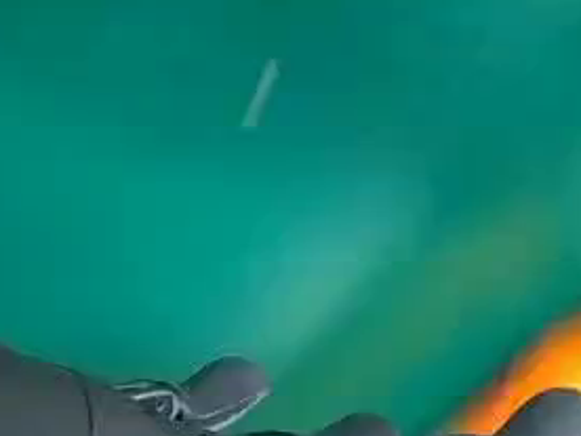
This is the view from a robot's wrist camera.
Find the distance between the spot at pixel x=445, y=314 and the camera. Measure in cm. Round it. Roughly 34 cm from the viewpoint.
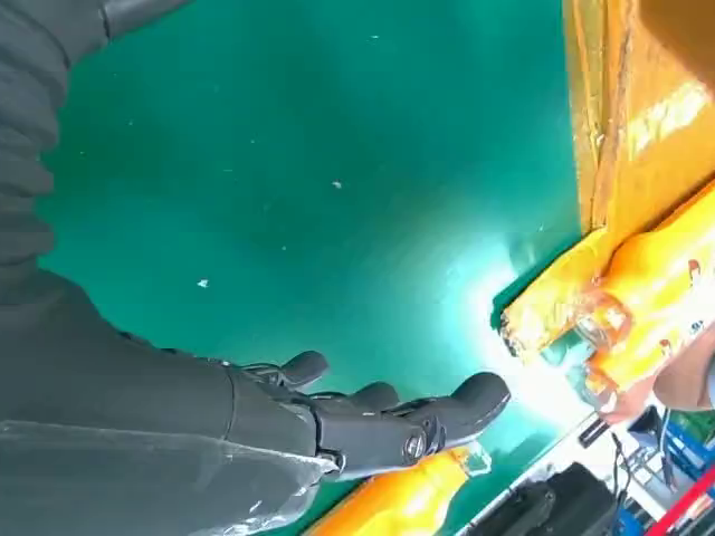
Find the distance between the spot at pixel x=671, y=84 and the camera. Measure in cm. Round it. Roughly 35 cm from the viewpoint.
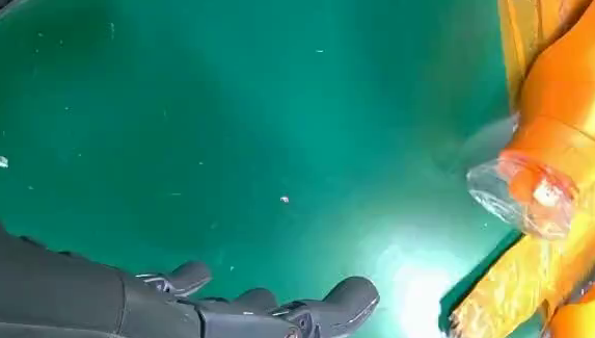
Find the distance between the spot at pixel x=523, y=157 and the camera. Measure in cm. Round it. Roughly 28 cm from the viewpoint.
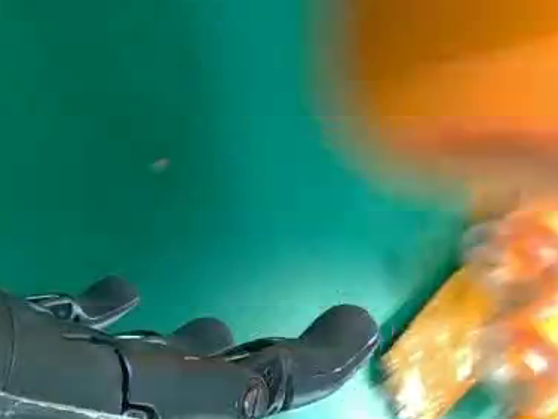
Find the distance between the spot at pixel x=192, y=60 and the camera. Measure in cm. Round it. Roughly 24 cm from the viewpoint.
